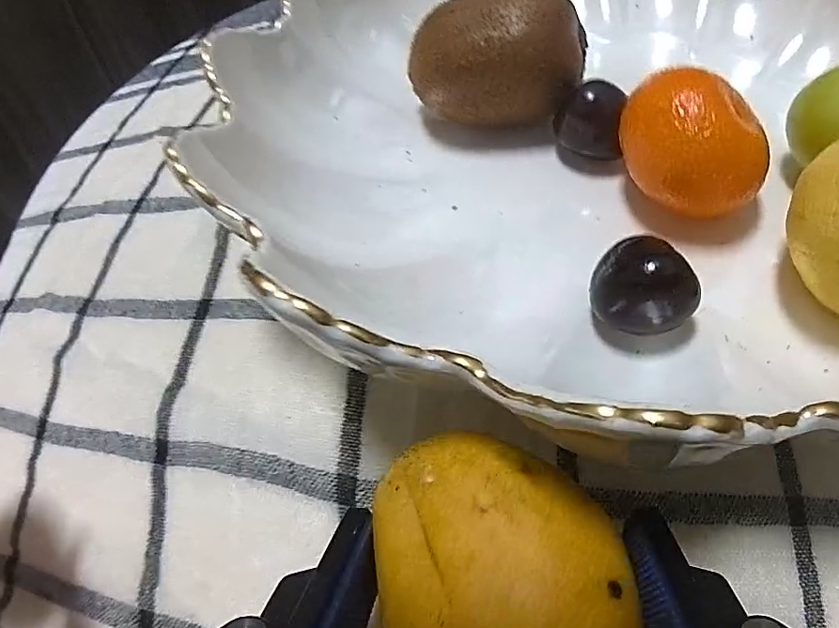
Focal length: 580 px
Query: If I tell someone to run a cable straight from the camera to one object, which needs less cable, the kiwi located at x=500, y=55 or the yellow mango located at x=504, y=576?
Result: The yellow mango.
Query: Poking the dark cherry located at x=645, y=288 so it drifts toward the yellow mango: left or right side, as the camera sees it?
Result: Right.
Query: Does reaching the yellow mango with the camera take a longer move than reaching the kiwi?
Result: No.
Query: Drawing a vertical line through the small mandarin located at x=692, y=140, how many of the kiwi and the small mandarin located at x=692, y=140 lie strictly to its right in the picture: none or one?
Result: None.
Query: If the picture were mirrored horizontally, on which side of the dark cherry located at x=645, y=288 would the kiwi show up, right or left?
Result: Right.
